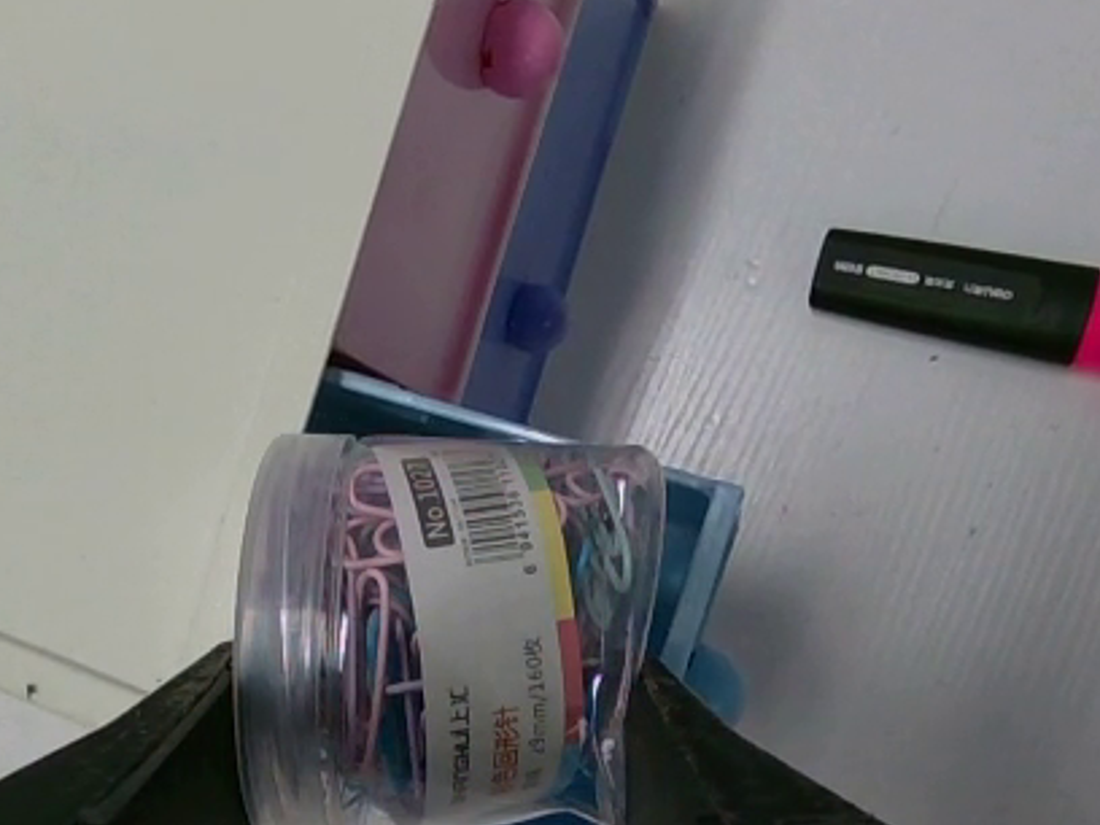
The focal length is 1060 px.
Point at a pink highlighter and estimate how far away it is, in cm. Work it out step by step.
Position in the image: (1055, 314)
Endpoints: (1008, 350), (1027, 258)
Span in pixels = sqrt((1027 - 1008)**2 + (350 - 258)**2) = 94 px
Actual span ~ 2.5 cm
Depth = focal length * actual span / span in pixels = 1060 * 2.5 / 94 = 28.2 cm
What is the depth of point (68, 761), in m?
0.10
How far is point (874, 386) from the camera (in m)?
0.31
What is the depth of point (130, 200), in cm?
19.2
